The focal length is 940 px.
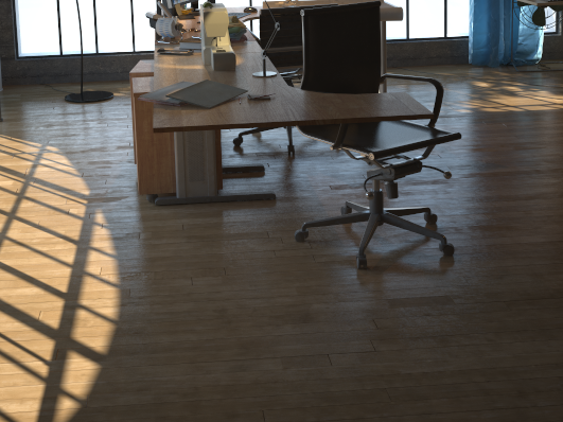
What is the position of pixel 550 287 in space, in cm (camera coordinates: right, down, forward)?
(101, 28, 371)

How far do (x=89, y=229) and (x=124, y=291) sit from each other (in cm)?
75

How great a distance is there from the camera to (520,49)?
26.5ft

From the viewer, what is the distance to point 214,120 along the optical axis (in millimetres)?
3219

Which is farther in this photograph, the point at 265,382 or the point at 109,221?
the point at 109,221

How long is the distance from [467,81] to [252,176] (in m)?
2.97

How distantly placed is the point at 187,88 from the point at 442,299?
4.04 ft

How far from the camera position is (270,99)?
353 centimetres

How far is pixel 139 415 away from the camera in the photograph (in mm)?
2877

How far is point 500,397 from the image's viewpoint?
2.97 meters

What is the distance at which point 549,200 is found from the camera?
15.3ft

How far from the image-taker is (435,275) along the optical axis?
12.6 ft

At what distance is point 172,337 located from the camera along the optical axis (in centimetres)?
334

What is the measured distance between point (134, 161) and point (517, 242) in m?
2.29

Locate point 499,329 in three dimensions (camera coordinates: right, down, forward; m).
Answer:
(0.74, 0.39, 3.39)

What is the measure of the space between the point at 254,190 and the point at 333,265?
1.07m

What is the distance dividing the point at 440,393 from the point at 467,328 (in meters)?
0.46

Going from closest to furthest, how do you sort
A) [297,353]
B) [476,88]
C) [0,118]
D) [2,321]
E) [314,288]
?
[297,353] → [2,321] → [314,288] → [0,118] → [476,88]

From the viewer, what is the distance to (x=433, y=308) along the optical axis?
3.55 meters

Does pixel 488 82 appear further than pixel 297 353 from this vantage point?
Yes

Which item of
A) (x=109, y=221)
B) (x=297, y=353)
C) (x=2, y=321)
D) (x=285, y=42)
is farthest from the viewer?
(x=285, y=42)

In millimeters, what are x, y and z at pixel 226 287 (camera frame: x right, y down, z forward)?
(-217, 292, 3732)

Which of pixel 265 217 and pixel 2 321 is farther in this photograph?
pixel 265 217
